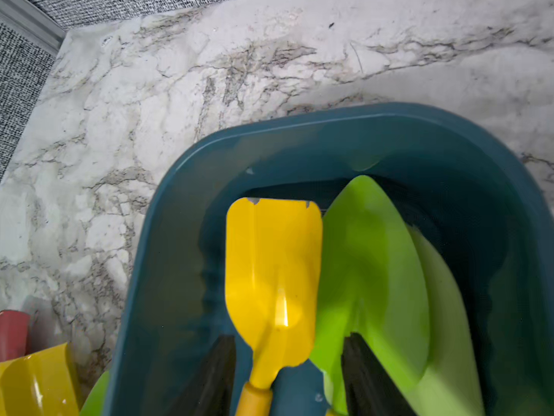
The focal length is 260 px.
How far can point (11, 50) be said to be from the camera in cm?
40.8

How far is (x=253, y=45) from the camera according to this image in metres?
0.236

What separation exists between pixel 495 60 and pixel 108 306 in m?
0.333

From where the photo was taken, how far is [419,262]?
0.356 feet

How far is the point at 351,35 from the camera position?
19.5cm

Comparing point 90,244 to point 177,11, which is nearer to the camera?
point 90,244

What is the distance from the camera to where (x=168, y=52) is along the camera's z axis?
0.945 ft

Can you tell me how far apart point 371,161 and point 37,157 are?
0.432m

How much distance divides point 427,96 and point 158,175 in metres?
0.228

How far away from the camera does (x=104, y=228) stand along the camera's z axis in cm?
25.9

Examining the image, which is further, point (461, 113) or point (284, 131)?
point (461, 113)

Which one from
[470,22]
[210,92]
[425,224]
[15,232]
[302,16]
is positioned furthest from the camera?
[15,232]

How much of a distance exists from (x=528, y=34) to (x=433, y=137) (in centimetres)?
12.0

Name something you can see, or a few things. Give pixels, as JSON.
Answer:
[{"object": "yellow shovel", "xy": [275, 269]}, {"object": "storage box", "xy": [327, 120]}]

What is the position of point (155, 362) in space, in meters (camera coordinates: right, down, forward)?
(-0.059, 0.071, 0.129)

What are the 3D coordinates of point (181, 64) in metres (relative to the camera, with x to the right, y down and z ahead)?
(-0.100, -0.141, 0.273)

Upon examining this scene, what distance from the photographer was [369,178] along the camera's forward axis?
0.428 feet

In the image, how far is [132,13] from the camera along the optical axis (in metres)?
0.353
